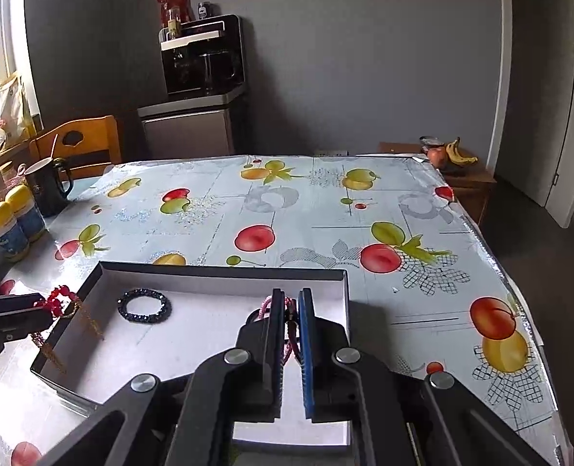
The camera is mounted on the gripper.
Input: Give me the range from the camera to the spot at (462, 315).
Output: I'd estimate 266 mm.
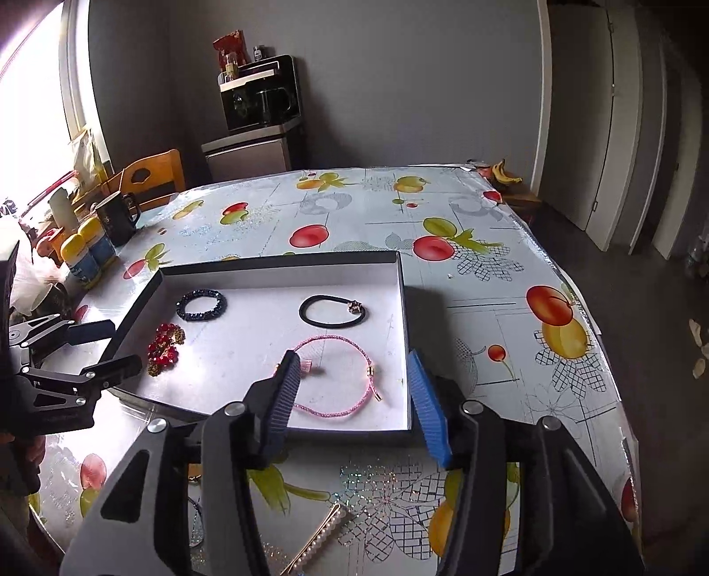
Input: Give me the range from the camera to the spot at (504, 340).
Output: I'd estimate 214 mm.
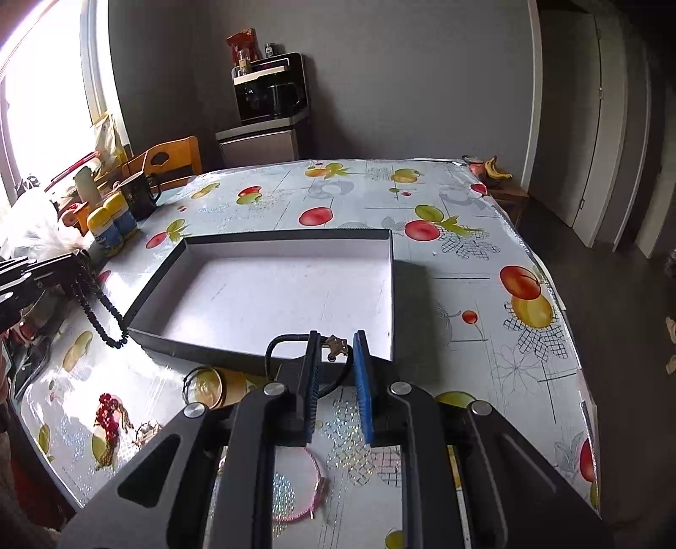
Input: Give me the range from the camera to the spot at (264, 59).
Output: I'd estimate 969 mm.
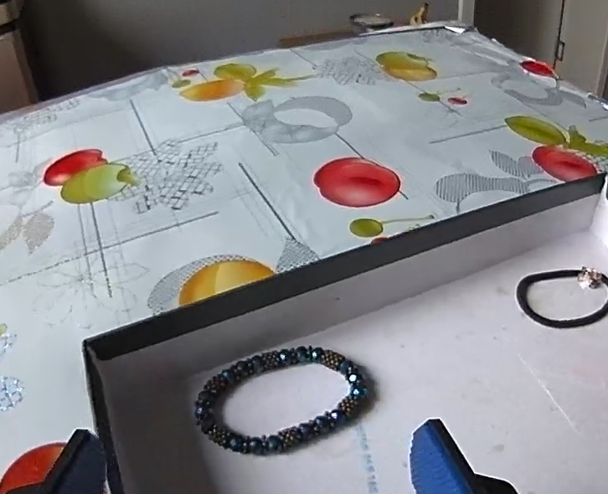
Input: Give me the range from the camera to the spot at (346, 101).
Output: I'd estimate 438 mm.
